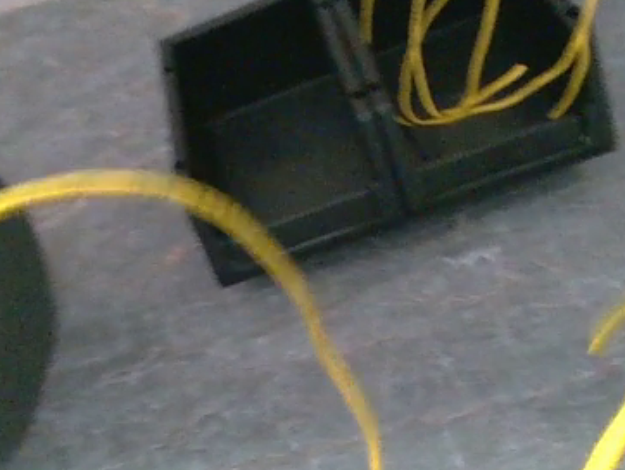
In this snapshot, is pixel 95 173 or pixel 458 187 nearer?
pixel 458 187

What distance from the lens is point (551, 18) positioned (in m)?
0.40

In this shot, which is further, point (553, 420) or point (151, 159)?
point (151, 159)

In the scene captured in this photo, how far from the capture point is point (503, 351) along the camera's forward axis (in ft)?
1.21

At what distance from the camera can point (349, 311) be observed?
0.41 meters

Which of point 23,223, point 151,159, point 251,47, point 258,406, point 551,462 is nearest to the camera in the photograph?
point 551,462

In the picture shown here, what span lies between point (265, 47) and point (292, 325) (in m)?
0.20

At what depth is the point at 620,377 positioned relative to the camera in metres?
0.34

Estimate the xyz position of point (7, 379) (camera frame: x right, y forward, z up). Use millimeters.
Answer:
(-192, 407, -90)

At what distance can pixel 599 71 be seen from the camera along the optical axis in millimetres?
377

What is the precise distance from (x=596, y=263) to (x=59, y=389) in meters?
0.34

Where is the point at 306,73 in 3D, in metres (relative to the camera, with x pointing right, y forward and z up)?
(-0.005, 0.517, 0.119)

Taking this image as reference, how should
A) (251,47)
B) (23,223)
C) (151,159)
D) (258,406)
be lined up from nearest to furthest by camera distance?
(258,406)
(23,223)
(251,47)
(151,159)

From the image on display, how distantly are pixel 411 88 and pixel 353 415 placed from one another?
0.24 m

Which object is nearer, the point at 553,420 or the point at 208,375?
the point at 553,420

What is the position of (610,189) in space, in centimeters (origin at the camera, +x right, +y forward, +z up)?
(17.3, 40.7, 2.6)

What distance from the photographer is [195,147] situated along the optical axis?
17.32 inches

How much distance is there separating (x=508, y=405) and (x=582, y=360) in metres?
0.04

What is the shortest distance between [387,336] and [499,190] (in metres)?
0.11

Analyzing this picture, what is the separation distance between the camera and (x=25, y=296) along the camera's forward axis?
0.43m

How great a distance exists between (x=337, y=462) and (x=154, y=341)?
0.15m

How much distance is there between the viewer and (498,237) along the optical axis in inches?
16.09

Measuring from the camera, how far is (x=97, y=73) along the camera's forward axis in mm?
617
